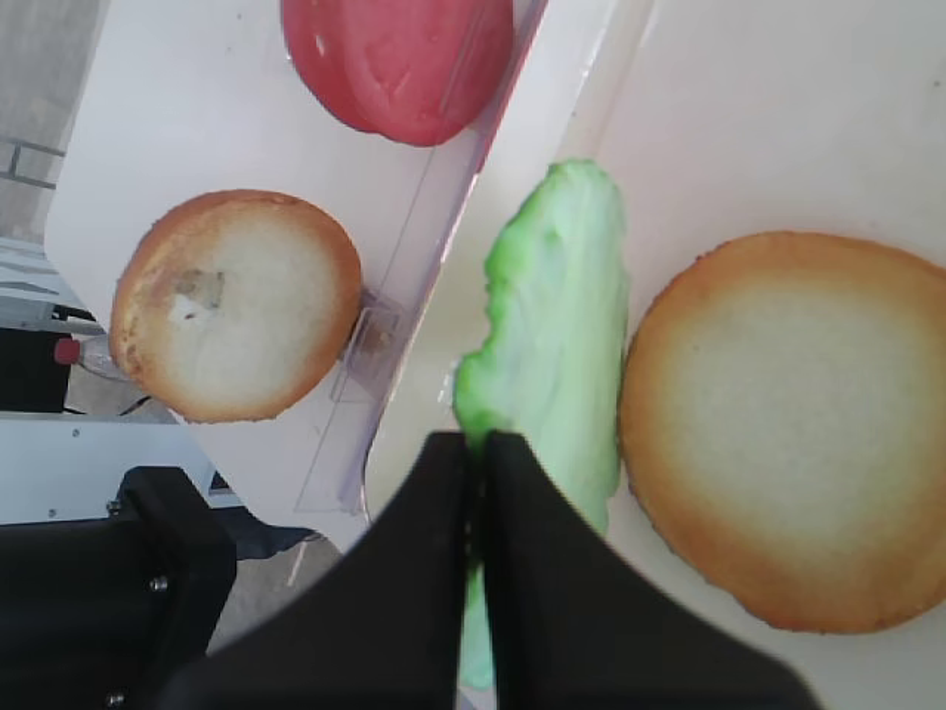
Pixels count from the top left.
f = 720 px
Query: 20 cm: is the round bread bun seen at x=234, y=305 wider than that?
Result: nope
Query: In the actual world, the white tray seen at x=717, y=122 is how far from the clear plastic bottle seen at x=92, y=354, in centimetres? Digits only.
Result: 86.4
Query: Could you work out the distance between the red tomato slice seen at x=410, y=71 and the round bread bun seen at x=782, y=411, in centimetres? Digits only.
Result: 15.8
